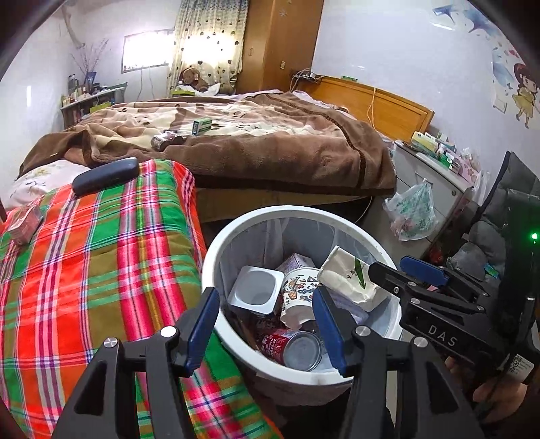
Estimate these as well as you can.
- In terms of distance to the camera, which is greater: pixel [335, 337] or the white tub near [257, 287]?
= white tub near [257, 287]
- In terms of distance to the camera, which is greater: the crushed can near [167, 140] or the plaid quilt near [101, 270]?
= crushed can
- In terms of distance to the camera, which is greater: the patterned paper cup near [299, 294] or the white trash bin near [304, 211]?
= white trash bin
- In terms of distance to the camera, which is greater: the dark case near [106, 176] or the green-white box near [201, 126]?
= green-white box
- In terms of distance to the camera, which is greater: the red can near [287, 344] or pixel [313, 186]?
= pixel [313, 186]
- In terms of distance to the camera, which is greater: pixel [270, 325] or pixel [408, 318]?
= pixel [270, 325]
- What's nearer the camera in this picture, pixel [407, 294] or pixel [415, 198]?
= pixel [407, 294]
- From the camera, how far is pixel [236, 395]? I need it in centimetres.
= 12.3
